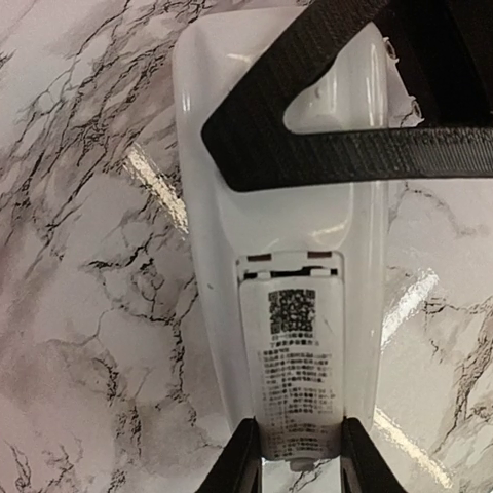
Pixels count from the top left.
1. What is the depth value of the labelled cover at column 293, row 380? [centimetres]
8.2
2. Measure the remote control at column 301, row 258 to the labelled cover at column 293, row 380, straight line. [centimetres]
3.1
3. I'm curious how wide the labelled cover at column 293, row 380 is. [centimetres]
2.3
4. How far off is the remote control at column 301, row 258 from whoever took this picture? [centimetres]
7.5
